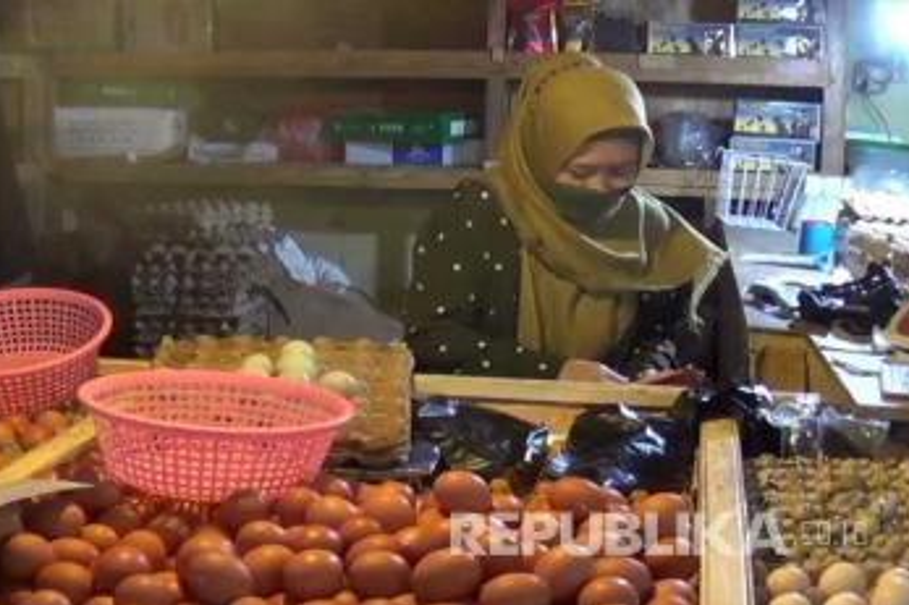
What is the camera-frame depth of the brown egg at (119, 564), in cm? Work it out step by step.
Opposite edges: (94, 580), (148, 555)
Physical size across the view ≈ 5.7 cm
Size in pixels = sqrt((148 - 94)^2 + (580 - 555)^2) = 60 px
Focal length ≈ 1370 px
Depth = focal length * physical size / size in pixels = 1370 * 5.7 / 60 = 130.2 cm
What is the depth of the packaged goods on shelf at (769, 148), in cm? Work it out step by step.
Opposite edges: (729, 138), (818, 154)
Physical size across the view ≈ 28.7 cm
Size in pixels = sqrt((818 - 729)^2 + (154 - 138)^2) = 90 px
Depth = focal length * physical size / size in pixels = 1370 * 28.7 / 90 = 436.9 cm
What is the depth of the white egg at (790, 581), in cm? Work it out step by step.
Opposite edges: (764, 579), (810, 579)
Physical size across the view ≈ 4.4 cm
Size in pixels = 810 - 764 = 46 px
Depth = focal length * physical size / size in pixels = 1370 * 4.4 / 46 = 131.0 cm
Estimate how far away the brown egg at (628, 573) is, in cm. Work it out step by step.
Opposite edges: (597, 559), (653, 585)
Physical size across the view ≈ 5.8 cm
Size in pixels = sqrt((653 - 597)^2 + (585 - 559)^2) = 62 px
Depth = focal length * physical size / size in pixels = 1370 * 5.8 / 62 = 128.2 cm
